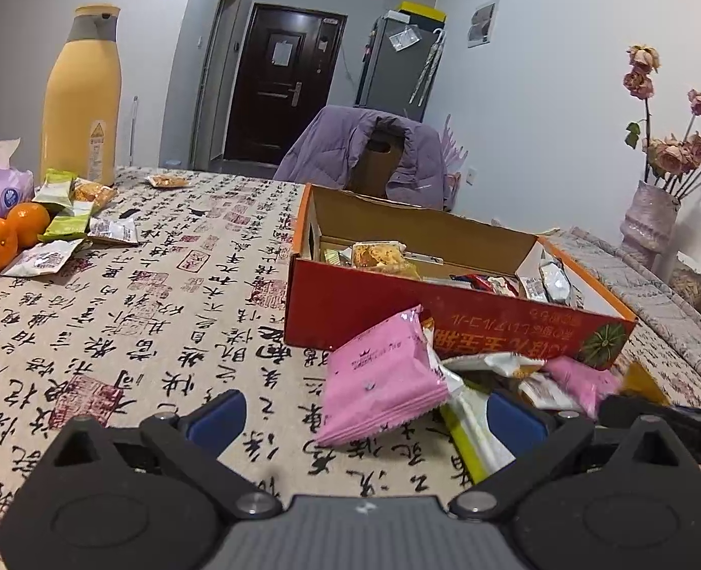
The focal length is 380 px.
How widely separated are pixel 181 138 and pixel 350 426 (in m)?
3.282

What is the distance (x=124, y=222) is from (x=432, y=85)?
9.936 ft

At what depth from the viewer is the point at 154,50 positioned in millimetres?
2023

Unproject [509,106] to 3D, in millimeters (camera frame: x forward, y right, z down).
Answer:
(1623, 780, -901)

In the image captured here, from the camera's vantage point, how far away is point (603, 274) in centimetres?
65.1

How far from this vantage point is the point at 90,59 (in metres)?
0.385

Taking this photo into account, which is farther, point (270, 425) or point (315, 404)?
point (315, 404)

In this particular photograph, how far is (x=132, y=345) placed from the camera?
9.01 inches

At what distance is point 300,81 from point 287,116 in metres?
0.480

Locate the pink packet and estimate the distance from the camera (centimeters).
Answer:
[383,380], 19.6 centimeters

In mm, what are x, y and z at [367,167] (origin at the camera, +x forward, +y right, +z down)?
(1274, 55, -407)

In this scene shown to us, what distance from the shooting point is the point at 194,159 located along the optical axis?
345.8 centimetres

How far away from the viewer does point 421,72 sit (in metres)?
2.764

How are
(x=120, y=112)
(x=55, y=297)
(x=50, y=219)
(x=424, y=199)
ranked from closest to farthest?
(x=55, y=297) < (x=50, y=219) < (x=424, y=199) < (x=120, y=112)

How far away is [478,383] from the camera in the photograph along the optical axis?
23.3 centimetres

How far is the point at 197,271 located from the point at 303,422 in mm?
202

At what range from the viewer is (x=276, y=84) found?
4.136 metres

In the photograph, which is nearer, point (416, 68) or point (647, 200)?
point (647, 200)
